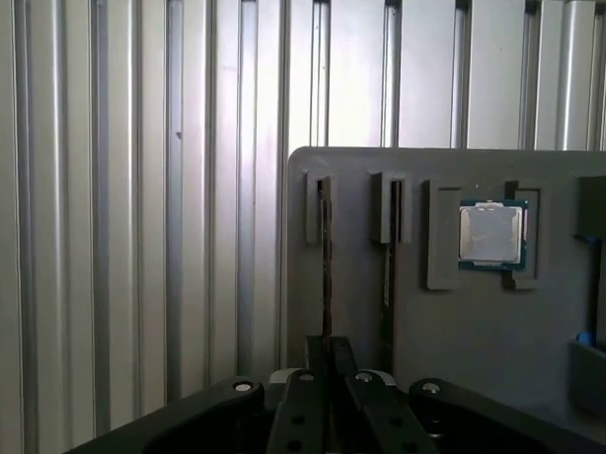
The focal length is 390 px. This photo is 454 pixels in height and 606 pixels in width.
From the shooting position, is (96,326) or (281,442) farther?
(96,326)

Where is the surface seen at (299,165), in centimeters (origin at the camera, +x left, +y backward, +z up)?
(0.2, -20.7, 3.3)

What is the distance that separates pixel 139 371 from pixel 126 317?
32 millimetres

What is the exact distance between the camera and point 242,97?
0.209 meters

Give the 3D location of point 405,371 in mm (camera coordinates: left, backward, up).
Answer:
(-57, -216, -80)

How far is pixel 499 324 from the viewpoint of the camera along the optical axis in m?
0.218

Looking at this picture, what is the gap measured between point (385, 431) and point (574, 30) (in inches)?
9.58

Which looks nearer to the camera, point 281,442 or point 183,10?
point 281,442

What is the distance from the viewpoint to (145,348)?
214 mm

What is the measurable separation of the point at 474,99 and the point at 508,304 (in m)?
0.116

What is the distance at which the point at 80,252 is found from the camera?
0.686 ft

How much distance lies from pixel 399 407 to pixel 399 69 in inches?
7.02

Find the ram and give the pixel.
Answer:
(326, 259)

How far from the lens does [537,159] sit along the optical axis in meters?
0.213

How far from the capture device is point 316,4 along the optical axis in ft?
0.694

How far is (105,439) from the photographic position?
79 millimetres

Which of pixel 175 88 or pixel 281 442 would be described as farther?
pixel 175 88

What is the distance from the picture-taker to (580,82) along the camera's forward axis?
21.8cm
